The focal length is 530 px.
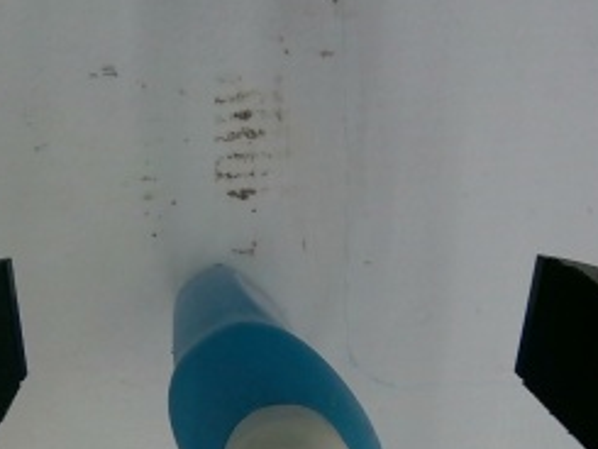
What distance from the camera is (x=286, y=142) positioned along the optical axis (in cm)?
31.4

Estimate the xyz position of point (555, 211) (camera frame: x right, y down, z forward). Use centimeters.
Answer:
(15.1, -0.8, 34.7)

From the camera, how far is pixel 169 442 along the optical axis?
0.992 feet

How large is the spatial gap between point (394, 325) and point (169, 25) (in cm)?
22.0

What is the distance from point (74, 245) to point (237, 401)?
0.194 m

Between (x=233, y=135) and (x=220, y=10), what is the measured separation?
7.2cm

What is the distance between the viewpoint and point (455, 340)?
0.336 meters

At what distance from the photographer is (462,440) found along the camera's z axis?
1.106 ft

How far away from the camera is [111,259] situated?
11.61 inches

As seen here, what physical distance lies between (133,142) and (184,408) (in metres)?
0.191

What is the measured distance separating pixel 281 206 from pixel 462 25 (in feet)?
0.492

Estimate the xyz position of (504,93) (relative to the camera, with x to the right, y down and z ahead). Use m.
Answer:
(0.119, -0.077, 0.340)

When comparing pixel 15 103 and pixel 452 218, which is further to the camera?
pixel 452 218

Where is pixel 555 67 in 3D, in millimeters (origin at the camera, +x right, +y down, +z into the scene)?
(149, -93, 345)

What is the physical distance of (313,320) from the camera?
31.9 cm

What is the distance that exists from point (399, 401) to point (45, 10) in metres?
0.309

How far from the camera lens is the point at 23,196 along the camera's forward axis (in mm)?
285

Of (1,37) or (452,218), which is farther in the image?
(452,218)

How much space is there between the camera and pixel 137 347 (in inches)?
11.75

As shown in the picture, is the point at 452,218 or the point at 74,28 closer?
the point at 74,28

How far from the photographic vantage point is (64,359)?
0.951 feet
